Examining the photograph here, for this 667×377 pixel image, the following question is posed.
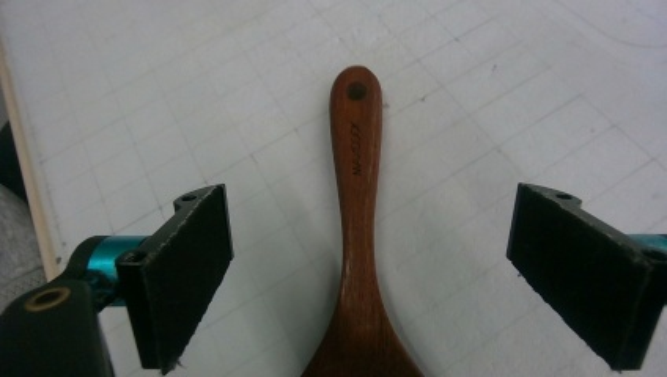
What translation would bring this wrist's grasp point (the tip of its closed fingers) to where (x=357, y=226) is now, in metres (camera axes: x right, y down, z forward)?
(0.001, 0.009, 0.019)

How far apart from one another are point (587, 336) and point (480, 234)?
6.9 cm

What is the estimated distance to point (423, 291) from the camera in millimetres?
131

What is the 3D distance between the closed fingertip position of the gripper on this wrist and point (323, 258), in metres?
0.038

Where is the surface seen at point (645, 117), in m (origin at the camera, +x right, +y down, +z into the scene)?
(0.136, -0.031, 0.148)

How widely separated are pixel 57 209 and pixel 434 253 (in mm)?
174

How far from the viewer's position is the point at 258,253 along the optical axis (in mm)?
143

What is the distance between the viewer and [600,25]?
0.167m

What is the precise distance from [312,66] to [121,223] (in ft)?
0.387

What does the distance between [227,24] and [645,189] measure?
0.216m

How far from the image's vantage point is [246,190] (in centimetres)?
15.4

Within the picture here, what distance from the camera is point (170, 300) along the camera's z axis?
0.067 meters

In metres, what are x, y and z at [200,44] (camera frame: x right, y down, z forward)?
(-0.074, -0.080, 0.190)

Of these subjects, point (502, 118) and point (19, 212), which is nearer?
point (502, 118)

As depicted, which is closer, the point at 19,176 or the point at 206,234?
the point at 206,234

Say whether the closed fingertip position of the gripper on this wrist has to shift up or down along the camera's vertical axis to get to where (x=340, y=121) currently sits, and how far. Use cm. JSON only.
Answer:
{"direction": "up", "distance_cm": 3.5}

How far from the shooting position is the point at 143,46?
0.636 feet

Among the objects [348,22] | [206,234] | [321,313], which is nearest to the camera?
[206,234]

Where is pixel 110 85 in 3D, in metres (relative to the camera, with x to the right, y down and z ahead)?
(-0.122, -0.056, 0.186)

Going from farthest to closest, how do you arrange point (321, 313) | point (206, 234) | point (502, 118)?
point (502, 118) > point (321, 313) > point (206, 234)

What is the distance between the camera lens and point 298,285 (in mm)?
137

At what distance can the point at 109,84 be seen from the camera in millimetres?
186

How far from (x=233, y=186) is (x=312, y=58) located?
0.078 metres

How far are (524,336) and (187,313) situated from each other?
0.115 m

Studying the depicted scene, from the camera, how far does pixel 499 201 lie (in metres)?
0.141

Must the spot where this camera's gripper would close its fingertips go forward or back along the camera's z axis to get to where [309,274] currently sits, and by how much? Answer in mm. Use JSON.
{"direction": "forward", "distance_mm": 26}

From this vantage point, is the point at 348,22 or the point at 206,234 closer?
the point at 206,234
